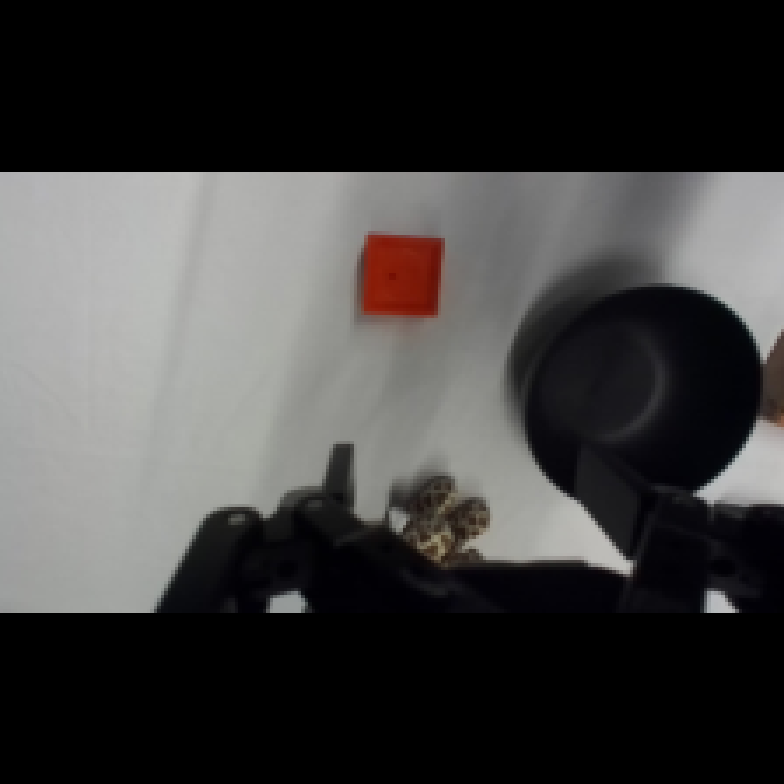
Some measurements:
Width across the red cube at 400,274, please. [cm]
Something like 5.6 cm.
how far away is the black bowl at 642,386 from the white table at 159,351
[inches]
Around 16.6 in.
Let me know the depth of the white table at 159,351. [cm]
Around 36.7 cm.
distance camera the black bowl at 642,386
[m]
Around 0.371 m.
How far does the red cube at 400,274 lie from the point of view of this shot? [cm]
Maybe 30.5 cm.
